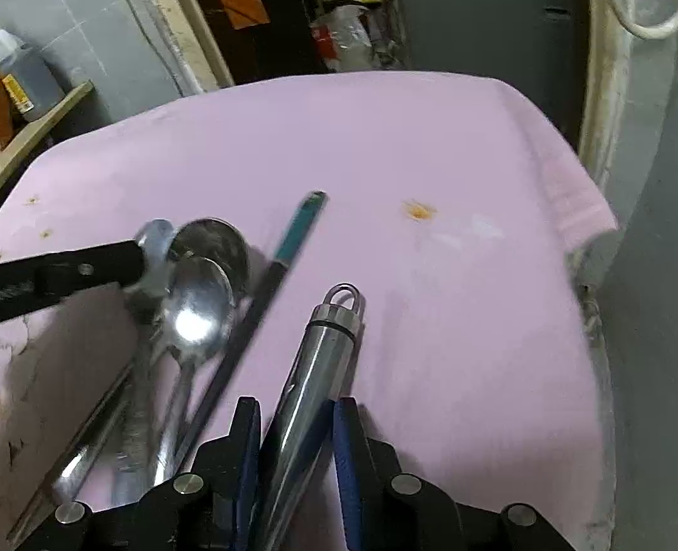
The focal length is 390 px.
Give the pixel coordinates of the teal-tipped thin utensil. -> (297, 223)
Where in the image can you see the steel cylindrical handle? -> (321, 354)
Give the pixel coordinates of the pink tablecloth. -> (417, 150)
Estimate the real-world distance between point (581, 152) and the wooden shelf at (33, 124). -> approx. 1048 mm
